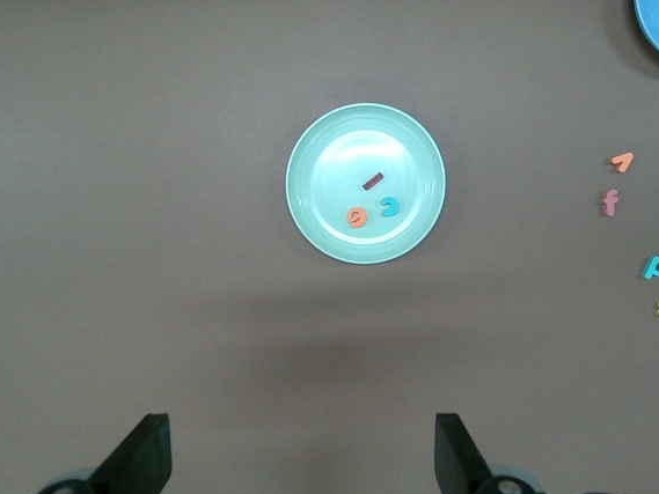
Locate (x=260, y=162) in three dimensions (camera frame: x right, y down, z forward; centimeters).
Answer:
(-9.0, -10.9, 58.3)

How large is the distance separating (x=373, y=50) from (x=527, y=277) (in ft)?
1.159

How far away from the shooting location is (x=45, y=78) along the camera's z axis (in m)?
0.579

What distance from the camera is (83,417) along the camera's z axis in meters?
0.636

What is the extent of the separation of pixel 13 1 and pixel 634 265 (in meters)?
0.865

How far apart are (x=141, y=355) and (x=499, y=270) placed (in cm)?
50.1

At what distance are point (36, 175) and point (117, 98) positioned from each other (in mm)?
151

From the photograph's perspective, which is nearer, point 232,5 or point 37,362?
point 232,5

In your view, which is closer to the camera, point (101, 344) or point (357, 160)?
point (357, 160)

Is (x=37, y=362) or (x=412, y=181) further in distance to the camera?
(x=37, y=362)

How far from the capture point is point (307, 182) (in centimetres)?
57.0

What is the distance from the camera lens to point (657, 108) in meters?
0.556

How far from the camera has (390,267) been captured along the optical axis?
1.948 ft

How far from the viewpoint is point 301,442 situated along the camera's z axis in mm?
628

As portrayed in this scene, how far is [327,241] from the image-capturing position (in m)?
0.578

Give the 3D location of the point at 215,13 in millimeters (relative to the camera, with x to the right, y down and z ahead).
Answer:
(-142, -292, 562)

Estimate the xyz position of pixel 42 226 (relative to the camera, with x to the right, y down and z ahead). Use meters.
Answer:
(-0.388, -0.028, 0.604)

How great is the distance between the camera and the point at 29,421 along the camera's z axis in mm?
640

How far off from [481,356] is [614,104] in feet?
1.194

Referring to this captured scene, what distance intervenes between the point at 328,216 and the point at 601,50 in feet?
1.298

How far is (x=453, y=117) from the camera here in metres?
0.567
